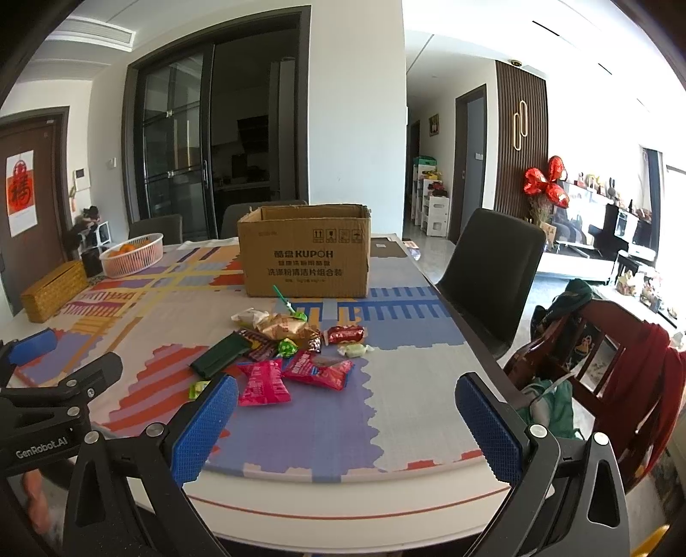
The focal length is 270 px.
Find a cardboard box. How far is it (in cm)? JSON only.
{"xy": [308, 250], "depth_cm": 43.9}
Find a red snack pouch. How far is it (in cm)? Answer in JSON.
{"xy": [265, 387], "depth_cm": 26.1}
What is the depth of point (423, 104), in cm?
359.1
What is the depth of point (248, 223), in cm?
41.6
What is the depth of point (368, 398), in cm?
28.0
